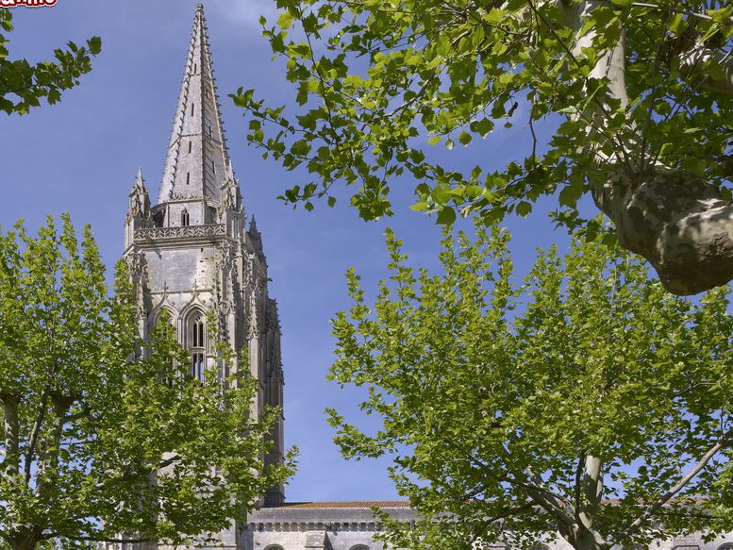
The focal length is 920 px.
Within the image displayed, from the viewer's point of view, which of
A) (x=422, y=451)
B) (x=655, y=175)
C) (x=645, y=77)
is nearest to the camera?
(x=655, y=175)

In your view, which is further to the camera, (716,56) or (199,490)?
(199,490)

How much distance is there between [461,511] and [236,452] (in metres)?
5.11

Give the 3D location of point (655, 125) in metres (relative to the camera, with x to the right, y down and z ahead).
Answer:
(2.68, -1.40, 8.71)

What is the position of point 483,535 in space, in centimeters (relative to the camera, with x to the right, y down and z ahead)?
(244, 543, 1938)

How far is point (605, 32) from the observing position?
763 centimetres

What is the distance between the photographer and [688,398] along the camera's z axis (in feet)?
62.8

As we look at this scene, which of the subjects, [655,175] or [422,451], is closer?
[655,175]

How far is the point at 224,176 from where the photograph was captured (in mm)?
71749

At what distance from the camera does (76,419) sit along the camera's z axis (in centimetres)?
2069

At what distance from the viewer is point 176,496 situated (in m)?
19.4

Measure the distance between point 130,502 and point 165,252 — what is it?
47160 mm

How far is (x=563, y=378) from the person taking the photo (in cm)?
1998

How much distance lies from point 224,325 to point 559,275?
42753 mm

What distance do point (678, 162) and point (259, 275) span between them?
61.7 m

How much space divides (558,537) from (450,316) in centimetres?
3464

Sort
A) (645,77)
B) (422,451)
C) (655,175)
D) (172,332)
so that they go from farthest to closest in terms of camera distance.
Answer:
(172,332) → (422,451) → (645,77) → (655,175)

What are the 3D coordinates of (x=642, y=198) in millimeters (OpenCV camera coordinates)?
(2112, -584, 7150)

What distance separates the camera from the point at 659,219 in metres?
6.99

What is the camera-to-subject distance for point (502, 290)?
21.1 meters

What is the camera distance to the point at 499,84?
30.0ft

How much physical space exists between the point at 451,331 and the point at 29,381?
367 inches

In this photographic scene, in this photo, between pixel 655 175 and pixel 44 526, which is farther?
pixel 44 526
